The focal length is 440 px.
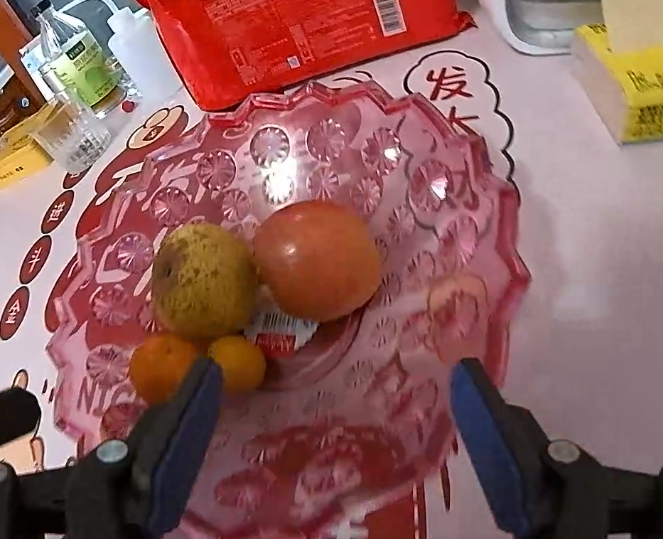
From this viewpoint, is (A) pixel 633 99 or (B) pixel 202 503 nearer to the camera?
(B) pixel 202 503

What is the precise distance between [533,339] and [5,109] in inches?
69.14

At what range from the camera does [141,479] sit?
0.071 meters

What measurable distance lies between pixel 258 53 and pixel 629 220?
339 millimetres

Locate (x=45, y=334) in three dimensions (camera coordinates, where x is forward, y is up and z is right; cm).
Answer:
(34.0, -6.3, -26.7)

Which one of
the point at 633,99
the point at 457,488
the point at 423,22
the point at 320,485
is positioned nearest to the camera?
the point at 320,485

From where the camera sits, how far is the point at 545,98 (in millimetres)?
300

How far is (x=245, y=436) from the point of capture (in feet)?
0.721

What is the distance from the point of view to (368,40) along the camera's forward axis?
36.6cm

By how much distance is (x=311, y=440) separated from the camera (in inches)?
8.00

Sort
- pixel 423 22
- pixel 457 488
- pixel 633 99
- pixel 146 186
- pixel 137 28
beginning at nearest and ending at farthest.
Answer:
pixel 457 488 → pixel 633 99 → pixel 146 186 → pixel 423 22 → pixel 137 28

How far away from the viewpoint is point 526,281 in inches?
6.29

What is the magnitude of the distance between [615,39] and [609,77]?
3.4 cm

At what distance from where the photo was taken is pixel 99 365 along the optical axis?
0.769ft

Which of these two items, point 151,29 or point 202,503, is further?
point 151,29

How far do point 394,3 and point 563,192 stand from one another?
0.231 metres

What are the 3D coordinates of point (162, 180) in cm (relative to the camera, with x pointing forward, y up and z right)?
(29.7, 6.4, -12.4)

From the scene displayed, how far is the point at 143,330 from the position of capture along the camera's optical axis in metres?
0.265

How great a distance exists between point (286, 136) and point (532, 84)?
0.210 m

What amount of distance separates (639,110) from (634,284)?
118 millimetres

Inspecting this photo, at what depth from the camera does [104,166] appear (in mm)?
455

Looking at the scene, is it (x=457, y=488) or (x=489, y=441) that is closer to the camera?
(x=489, y=441)

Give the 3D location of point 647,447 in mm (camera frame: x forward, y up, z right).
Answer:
(163, -92, 159)
